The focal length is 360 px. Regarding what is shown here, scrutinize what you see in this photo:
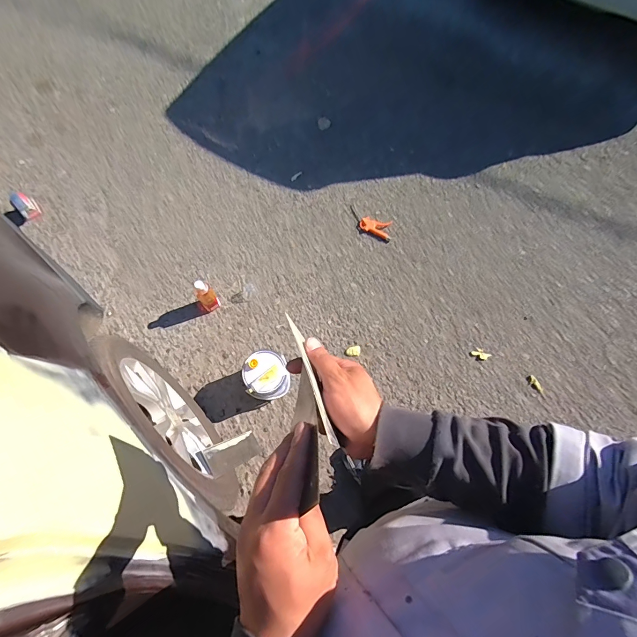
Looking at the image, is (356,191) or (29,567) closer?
(29,567)

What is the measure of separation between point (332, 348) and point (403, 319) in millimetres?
323

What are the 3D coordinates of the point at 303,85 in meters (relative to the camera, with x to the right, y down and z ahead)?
(-0.081, -1.236, 1.907)

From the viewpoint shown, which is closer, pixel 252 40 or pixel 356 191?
pixel 356 191

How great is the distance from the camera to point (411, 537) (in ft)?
1.003

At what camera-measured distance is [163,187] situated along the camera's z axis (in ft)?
5.678

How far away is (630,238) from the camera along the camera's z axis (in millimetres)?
1624

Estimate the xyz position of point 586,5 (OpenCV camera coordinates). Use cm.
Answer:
(131.7, -153.8, 176.5)

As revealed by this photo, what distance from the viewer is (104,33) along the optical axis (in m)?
2.107

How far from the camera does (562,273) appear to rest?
1.565m

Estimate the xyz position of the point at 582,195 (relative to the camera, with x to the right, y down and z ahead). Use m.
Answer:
(1.265, -0.589, 1.723)

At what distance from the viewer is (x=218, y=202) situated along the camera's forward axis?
170.1 centimetres

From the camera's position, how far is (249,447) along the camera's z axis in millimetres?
1323

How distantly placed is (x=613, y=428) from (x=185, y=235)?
1.906 meters

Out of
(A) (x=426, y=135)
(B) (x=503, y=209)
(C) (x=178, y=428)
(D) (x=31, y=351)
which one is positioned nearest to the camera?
(D) (x=31, y=351)

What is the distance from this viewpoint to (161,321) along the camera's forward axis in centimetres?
149.5

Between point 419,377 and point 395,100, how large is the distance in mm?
1473

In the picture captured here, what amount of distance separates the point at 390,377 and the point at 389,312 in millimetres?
274

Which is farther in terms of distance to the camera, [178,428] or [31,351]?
[178,428]

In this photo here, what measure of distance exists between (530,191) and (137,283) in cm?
187.3

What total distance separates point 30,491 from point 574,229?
203.1 cm

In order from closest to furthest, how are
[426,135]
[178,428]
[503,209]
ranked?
[178,428] < [503,209] < [426,135]

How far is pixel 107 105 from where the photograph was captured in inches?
74.94
